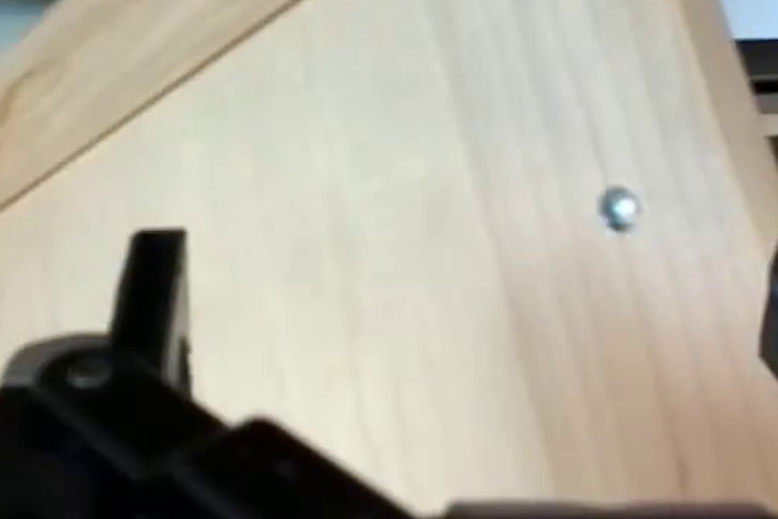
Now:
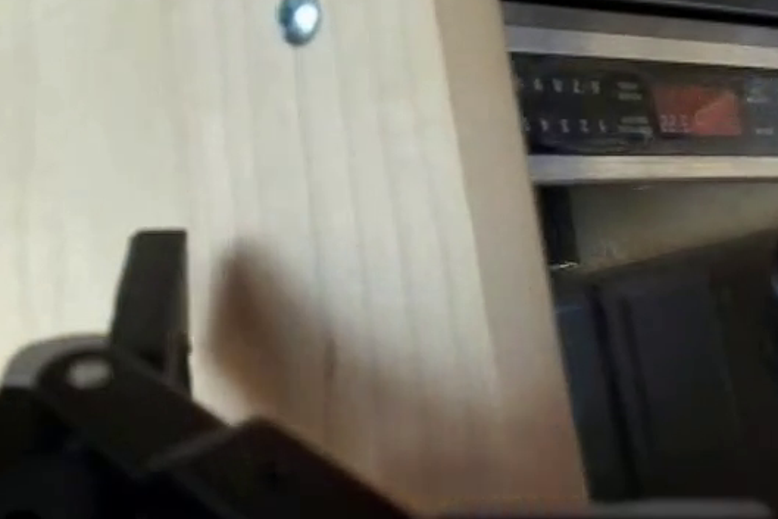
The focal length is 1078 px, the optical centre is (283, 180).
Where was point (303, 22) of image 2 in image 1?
[624, 214]
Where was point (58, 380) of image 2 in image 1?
on the gripper
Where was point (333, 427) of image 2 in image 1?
out of view
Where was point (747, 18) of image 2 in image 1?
out of view
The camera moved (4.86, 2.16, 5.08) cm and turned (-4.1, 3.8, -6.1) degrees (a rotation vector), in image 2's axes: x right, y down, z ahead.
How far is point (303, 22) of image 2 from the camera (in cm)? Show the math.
Match in image 1: (624, 214)
Lens distortion: small
With the camera's turn undone = (624, 214) rotated by (4.1, -3.8, 6.1) degrees = (545, 169)
Shift in x = 545 - 303 = 242 px
Pixels from centre = 545 - 283 = 262 px
Depth = (focal length · move right - pixels from centre · move ahead) / shift = (1078 · 4.86 - 262 · 5.08) / 242 = (5239.08 - 1330.96) / 242 = 3908.12 / 242 = 16.1 cm
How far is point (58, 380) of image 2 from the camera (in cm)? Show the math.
Match in image 1: it moves with the camera, so can't triangulate
Estimated depth ≈ 11.3 cm
